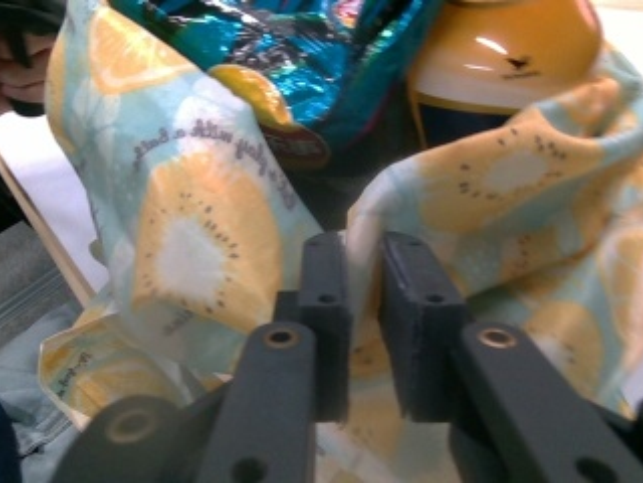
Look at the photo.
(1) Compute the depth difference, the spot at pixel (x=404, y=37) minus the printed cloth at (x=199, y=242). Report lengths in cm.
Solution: About 3.2 cm
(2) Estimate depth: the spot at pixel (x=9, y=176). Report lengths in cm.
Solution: About 43.1 cm
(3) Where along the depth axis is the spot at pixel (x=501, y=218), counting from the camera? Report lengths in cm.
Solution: About 11.7 cm
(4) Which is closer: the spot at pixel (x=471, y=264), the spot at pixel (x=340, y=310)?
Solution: The spot at pixel (x=340, y=310)
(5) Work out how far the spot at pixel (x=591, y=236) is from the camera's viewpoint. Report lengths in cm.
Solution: About 13.6 cm
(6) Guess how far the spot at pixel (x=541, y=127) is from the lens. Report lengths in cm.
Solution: About 10.2 cm
